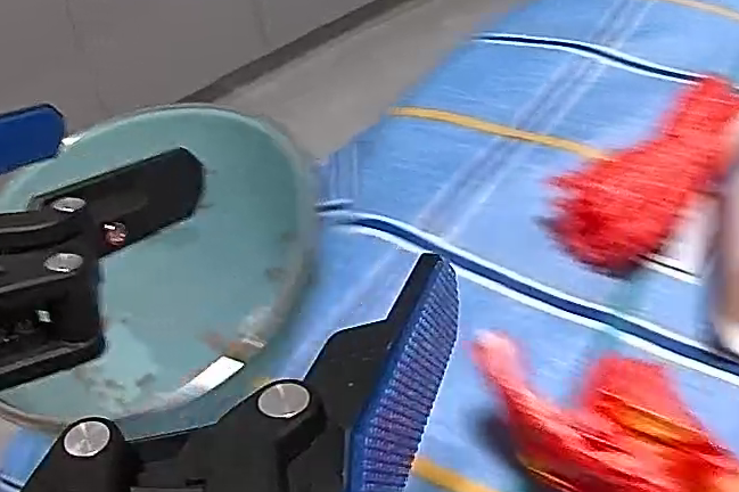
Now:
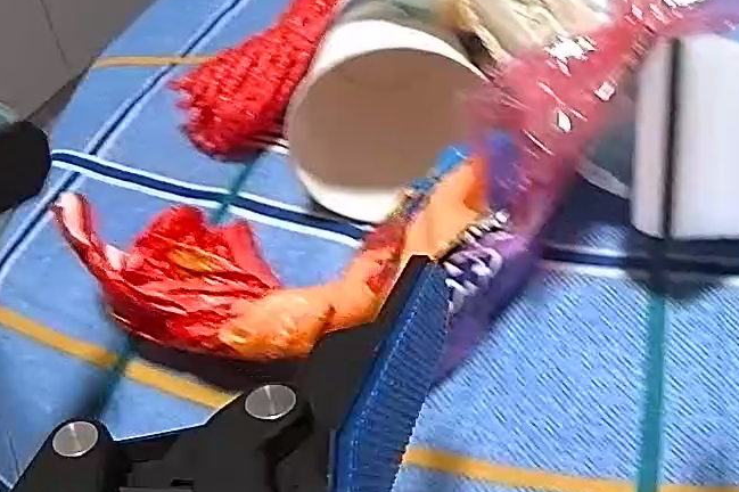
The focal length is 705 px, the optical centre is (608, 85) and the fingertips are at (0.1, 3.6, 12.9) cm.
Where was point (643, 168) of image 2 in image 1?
out of view
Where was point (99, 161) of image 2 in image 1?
[441, 244]
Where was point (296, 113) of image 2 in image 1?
[736, 255]
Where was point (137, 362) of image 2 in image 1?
out of view
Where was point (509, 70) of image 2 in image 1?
out of view
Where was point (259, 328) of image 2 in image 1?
out of view
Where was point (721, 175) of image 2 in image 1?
out of view
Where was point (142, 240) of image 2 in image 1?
[597, 400]
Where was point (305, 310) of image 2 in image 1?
out of view
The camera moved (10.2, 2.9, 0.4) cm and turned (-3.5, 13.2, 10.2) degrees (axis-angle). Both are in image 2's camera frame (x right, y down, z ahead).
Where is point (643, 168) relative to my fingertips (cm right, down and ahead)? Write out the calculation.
Same point in image 1: out of view, so can't triangulate
Depth by eye ≈ 20.2 cm
Right of the camera = (x - centre x) * depth / focal length = (643 - 608) * 20.2 / 705 = 1.0 cm
Down from the camera = (y - centre y) * depth / focal length = (168 - 85) * 20.2 / 705 = 2.4 cm
From the fingertips = (right, down, depth) - fingertips = (1.0, 2.4, 20.2) - (0.1, 3.6, 12.9) = (0.9, -1.2, 7.3) cm
Would closing now pinch that exact spot? no
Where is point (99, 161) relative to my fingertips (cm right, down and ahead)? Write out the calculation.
Same point in image 1: (441, 244)
Lens distortion: too large to triangulate
Depth by eye ≈ 23.6 cm
Right of the camera ≈ -21.2 cm
Down from the camera ≈ 3.2 cm
From the fingertips = (right, down, depth) - fingertips = (-21.2, 3.2, 23.6) - (0.1, 3.6, 12.9) = (-21.3, -0.4, 10.7) cm
Would closing now pinch that exact spot? no
